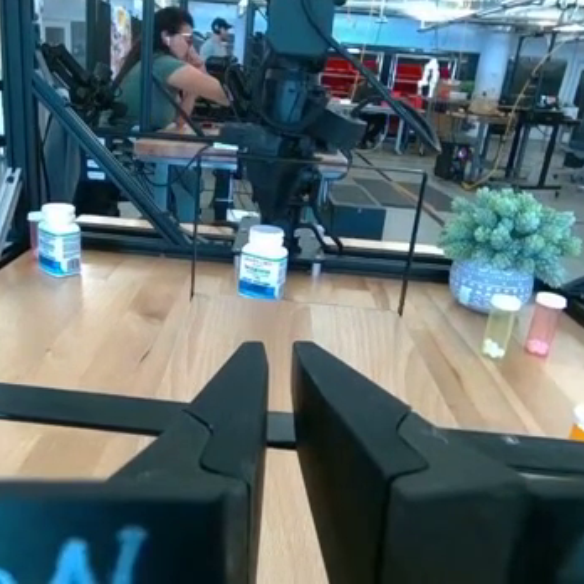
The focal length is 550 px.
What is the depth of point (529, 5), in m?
4.048
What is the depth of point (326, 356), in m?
0.099
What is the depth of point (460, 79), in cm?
421.8
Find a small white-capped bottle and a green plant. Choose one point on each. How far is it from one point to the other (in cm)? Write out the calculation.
Small white-capped bottle: pixel (59, 230), depth ≈ 66.3 cm
Green plant: pixel (507, 232), depth ≈ 60.0 cm
Difference across the image ≈ 51.6 cm
Depth difference = 66.3 - 60.0 = 6.3 cm
Straight-line distance = sqrt(difference across the image^2 + depth difference^2) = sqrt(51.6^2 + 6.3^2) = 52.0 cm
